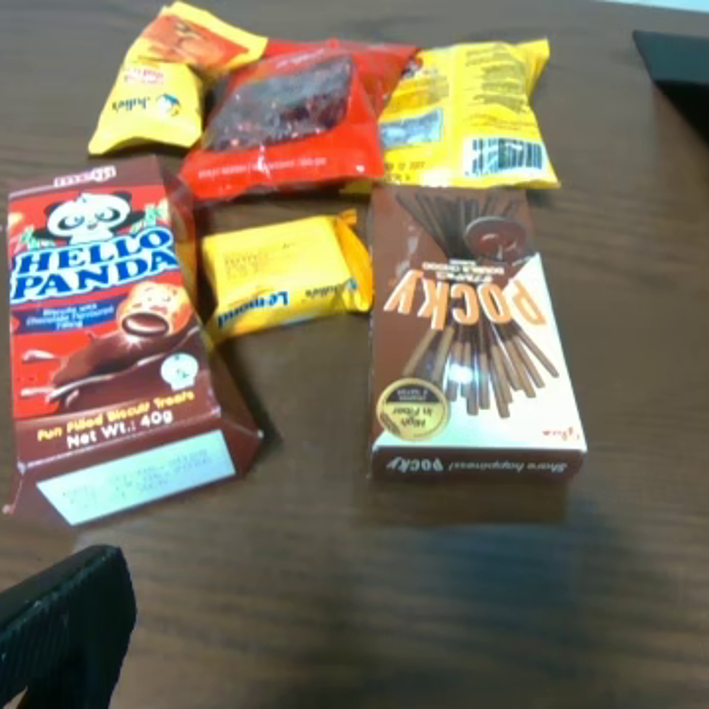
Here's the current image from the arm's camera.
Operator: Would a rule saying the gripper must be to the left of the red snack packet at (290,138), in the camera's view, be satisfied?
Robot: no
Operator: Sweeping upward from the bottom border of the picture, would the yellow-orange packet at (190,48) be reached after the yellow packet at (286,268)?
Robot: yes
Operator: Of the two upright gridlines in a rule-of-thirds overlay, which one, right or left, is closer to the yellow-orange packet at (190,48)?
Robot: left
